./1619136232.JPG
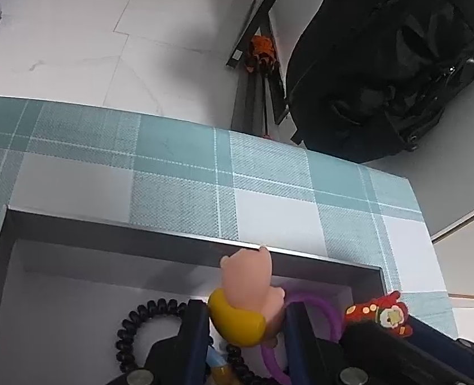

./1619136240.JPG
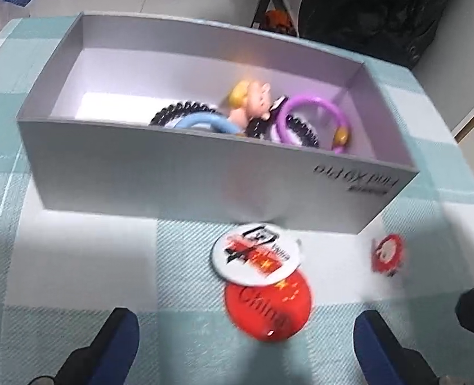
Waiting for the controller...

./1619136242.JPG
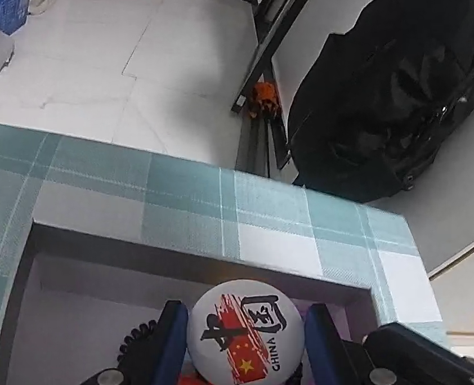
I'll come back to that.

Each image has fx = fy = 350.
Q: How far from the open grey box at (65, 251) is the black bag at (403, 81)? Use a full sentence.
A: The 3D distance between the black bag at (403, 81) and the open grey box at (65, 251) comes to 0.420 metres.
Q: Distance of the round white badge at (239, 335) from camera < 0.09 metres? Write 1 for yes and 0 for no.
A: 0
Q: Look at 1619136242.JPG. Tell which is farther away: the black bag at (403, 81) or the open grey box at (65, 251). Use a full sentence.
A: Given the black bag at (403, 81) and the open grey box at (65, 251), the farther one from the lens is the black bag.
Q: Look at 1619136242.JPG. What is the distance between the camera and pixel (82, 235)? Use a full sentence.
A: The z-distance from the camera to pixel (82, 235) is 0.135 metres.
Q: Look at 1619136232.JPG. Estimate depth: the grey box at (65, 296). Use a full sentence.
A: The grey box at (65, 296) appears at a camera distance of 0.154 metres.
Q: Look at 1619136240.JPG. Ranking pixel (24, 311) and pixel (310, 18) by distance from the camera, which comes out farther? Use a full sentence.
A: Of pixel (24, 311) and pixel (310, 18), the one farther from the camera is pixel (310, 18).
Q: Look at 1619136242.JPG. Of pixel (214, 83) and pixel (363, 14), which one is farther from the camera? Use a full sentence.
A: In terms of distance to the camera, between pixel (363, 14) and pixel (214, 83) the larger belongs to pixel (214, 83).
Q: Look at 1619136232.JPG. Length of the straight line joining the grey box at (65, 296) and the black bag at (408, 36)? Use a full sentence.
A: As the crow flies, the grey box at (65, 296) to the black bag at (408, 36) is 0.430 metres.
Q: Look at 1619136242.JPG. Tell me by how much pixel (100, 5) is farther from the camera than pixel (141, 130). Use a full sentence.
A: The depth of pixel (100, 5) minus the depth of pixel (141, 130) comes out to 0.421 metres.
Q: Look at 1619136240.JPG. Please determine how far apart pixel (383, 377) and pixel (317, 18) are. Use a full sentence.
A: Measured point to point, pixel (383, 377) and pixel (317, 18) are 0.591 metres apart.
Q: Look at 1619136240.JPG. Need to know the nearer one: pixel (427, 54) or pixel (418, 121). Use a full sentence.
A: Looking at pixel (427, 54) and pixel (418, 121), what sits nearer the lens is pixel (418, 121).
